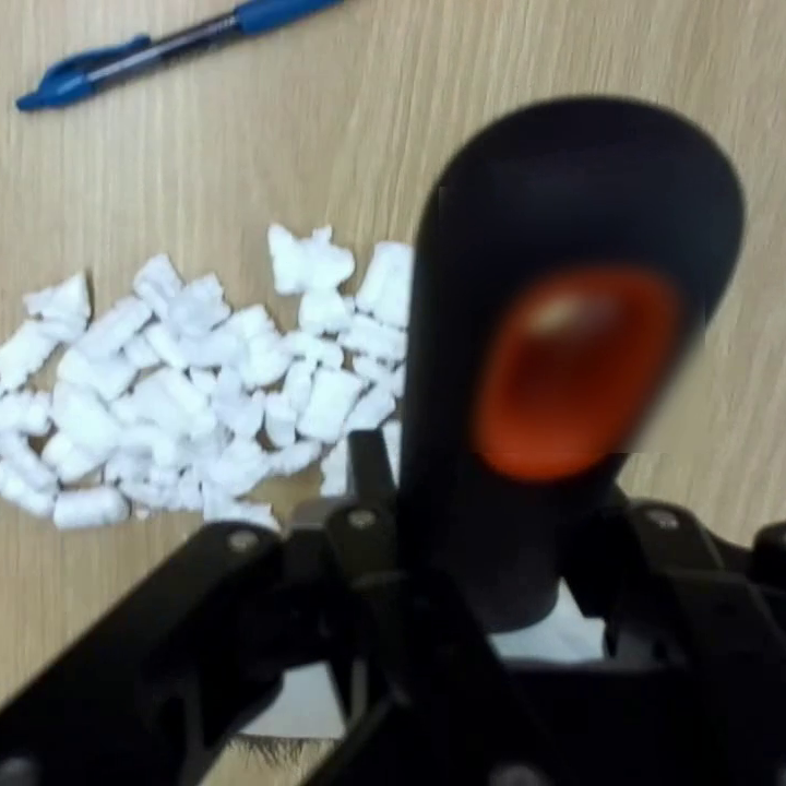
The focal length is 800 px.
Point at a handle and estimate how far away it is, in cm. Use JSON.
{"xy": [578, 241], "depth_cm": 8.0}
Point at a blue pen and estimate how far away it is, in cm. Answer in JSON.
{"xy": [93, 69], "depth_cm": 29.0}
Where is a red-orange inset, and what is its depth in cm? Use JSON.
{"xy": [587, 334], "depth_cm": 8.6}
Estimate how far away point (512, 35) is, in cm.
29.8
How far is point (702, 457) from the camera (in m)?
0.343
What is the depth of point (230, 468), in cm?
33.3
